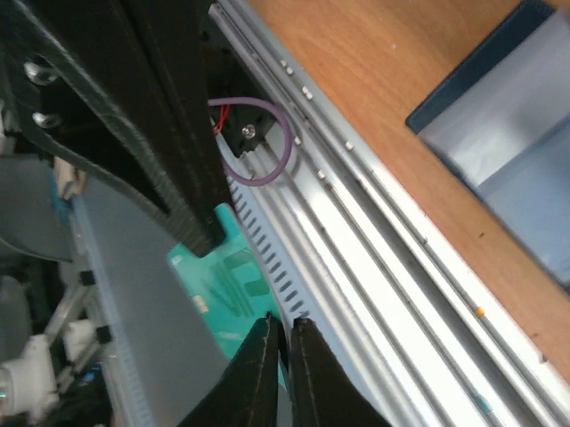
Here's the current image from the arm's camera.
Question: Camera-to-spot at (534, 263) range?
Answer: 21.3 cm.

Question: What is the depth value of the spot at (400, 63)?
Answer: 26.8 cm.

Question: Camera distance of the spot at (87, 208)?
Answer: 68.5 cm.

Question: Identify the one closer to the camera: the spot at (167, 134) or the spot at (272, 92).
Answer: The spot at (167, 134).

